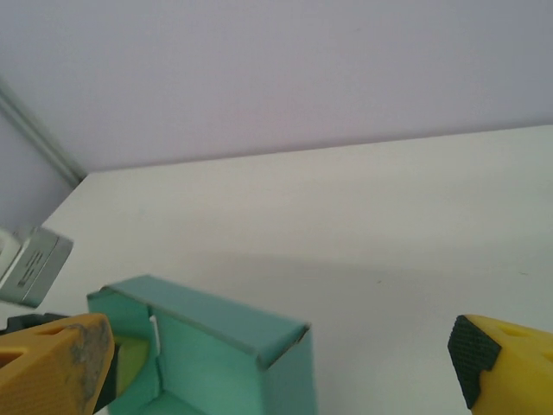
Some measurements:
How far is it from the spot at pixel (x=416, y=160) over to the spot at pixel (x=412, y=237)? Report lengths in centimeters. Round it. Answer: ~14 cm
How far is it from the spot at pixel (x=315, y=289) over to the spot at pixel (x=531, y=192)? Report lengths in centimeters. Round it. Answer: ~27 cm
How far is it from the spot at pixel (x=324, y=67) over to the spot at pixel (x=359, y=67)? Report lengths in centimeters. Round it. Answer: ~5 cm
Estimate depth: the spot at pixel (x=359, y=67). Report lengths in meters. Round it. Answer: ~0.45 m
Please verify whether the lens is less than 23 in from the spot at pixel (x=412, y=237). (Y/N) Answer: Y
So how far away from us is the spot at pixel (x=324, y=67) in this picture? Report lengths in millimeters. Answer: ~464 mm
